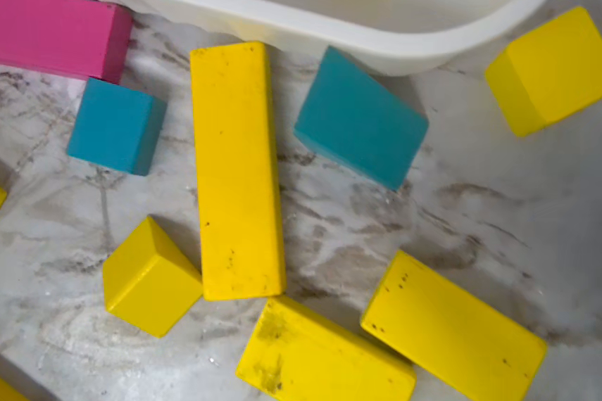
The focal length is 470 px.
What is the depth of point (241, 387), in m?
0.19
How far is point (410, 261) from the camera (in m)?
0.17
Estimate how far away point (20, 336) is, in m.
0.20
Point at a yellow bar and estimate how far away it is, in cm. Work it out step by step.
Location: (231, 75)
Edges: (197, 174), (276, 168)
Size in pixels = sqrt((276 - 197)**2 + (174 - 168)**2) = 79 px
True size ~ 3.0 cm
Depth = focal length * true size / size in pixels = 470 * 3.0 / 79 = 17.8 cm
